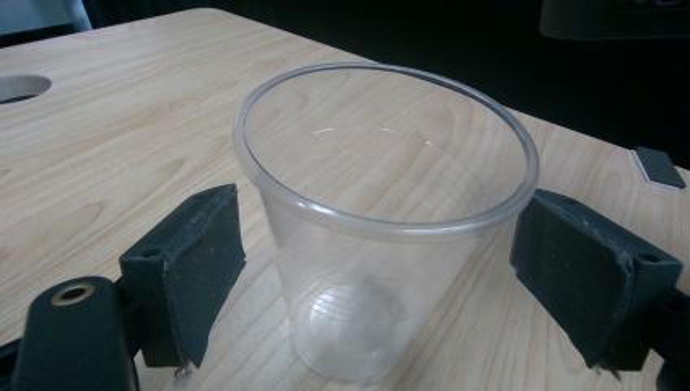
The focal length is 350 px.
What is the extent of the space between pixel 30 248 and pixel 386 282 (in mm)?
176

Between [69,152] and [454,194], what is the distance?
0.230 meters

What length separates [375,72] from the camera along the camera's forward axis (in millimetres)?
106

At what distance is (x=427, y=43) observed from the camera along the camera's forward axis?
828mm

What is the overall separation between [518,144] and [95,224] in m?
0.190

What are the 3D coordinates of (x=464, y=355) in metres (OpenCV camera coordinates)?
(0.047, 0.063, 0.139)

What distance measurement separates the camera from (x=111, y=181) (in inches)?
7.76

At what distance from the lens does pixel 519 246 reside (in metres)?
0.096

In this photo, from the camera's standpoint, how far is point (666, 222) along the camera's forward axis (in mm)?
210

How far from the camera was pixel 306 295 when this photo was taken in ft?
0.281

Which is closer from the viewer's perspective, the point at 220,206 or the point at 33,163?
the point at 220,206

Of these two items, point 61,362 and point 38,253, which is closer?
point 61,362

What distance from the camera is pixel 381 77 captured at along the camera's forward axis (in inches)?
4.19

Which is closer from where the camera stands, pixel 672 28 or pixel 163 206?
pixel 672 28

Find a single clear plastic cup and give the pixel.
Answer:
(383, 220)

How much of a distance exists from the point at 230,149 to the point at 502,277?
0.176 metres

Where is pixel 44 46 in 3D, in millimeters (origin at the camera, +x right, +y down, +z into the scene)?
(-276, -138, 323)

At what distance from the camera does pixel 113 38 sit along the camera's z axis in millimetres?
351
